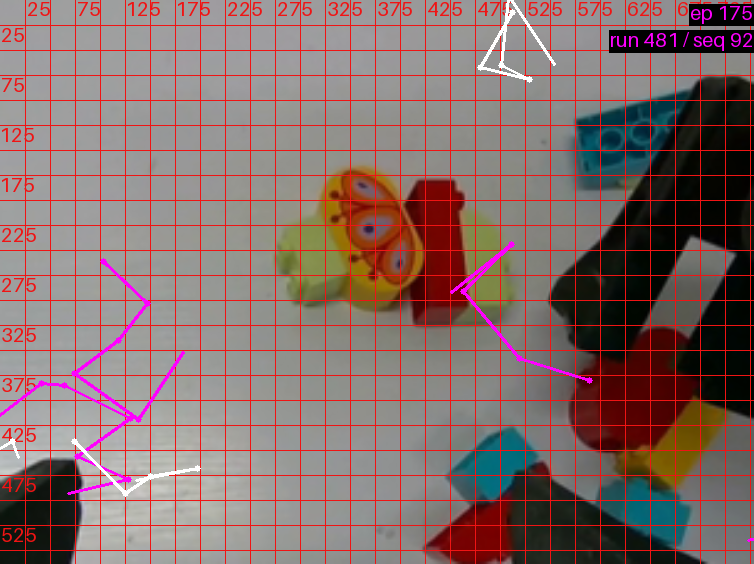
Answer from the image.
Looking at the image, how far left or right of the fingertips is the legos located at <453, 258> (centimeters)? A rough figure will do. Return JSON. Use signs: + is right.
{"right_cm": 7}
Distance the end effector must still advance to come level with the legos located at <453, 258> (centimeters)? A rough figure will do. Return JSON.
{"value_cm": 20}
